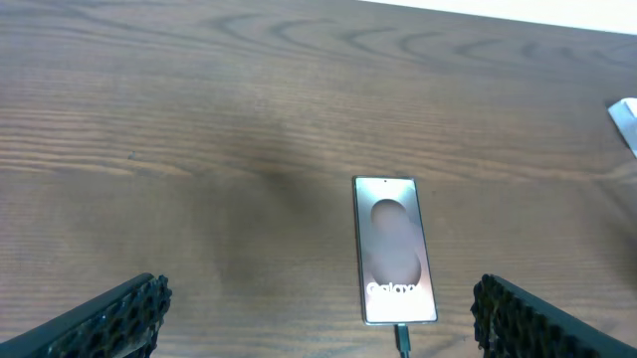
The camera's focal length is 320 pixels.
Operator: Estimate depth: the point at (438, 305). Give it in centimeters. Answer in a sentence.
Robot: The estimated depth of the point at (438, 305) from the camera is 34cm.
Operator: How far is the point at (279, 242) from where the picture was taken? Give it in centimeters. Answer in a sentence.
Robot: The camera sees the point at (279, 242) at a depth of 34cm.
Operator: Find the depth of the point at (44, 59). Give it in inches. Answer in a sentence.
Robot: In camera coordinates, the point at (44, 59) has a depth of 16in.
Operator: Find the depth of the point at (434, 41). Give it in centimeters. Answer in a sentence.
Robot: From where the picture was taken, the point at (434, 41) is about 54cm away.
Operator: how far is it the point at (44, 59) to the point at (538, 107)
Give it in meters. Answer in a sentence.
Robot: The point at (538, 107) lies at a distance from the point at (44, 59) of about 0.70m.
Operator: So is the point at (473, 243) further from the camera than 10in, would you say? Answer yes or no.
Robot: yes
